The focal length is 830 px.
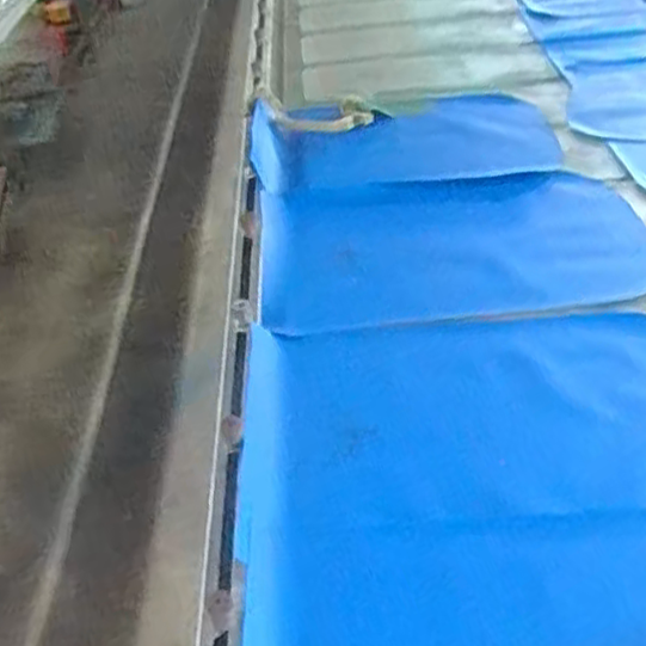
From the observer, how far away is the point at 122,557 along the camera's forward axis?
2.04 metres

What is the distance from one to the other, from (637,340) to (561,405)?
7.26 inches

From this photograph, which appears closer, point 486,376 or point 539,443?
point 539,443

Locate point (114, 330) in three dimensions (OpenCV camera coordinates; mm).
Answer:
(-651, 22, 2570)

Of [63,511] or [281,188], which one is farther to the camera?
[63,511]

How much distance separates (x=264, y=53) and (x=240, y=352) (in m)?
1.29

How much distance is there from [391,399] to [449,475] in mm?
152

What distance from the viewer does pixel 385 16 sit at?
7.825 feet

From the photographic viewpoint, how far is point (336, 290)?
1.26 metres

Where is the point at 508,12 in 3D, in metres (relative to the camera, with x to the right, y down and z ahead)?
(0.536, -0.900, 2.395)

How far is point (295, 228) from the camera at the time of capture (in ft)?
4.54

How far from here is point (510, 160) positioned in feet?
4.98

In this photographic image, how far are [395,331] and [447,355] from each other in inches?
3.87

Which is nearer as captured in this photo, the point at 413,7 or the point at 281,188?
the point at 281,188

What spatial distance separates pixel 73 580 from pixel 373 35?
163.7 centimetres

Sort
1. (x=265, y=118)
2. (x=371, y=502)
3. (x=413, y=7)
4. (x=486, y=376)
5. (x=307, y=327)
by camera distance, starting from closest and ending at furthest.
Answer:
(x=371, y=502) → (x=486, y=376) → (x=307, y=327) → (x=265, y=118) → (x=413, y=7)

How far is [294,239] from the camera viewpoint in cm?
135.8

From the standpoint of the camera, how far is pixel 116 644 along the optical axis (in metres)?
1.82

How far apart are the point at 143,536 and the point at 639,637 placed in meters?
1.50

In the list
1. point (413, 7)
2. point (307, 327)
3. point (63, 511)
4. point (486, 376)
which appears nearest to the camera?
point (486, 376)

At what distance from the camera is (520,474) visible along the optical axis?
0.93 meters

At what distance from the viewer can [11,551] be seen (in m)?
2.02

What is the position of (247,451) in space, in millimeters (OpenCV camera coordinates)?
(-88, 151, 969)
